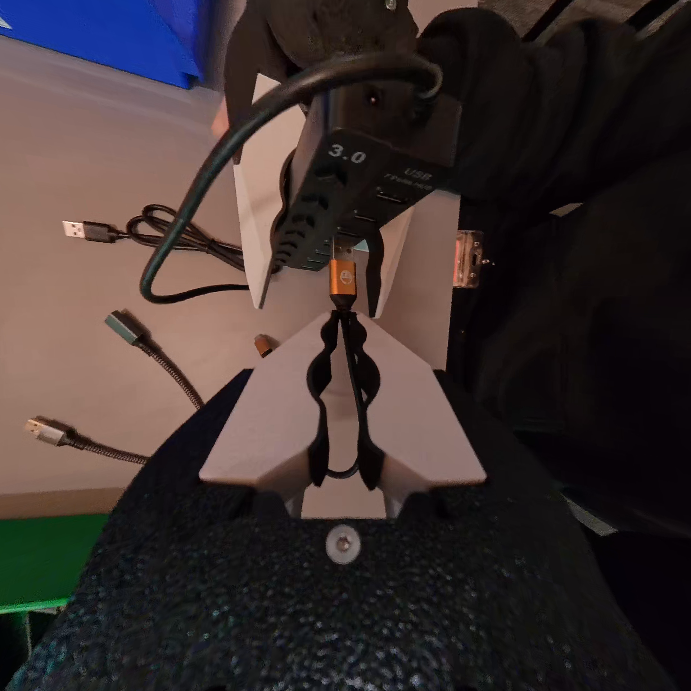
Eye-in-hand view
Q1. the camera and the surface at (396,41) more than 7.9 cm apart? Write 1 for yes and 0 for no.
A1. 1

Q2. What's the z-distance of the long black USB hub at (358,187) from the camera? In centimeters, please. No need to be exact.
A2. 11

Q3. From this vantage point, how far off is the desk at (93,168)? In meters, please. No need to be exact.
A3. 0.24

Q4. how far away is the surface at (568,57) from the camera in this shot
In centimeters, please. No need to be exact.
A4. 24

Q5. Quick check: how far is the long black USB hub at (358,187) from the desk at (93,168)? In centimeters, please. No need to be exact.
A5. 27

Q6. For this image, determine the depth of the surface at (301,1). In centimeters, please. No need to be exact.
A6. 12

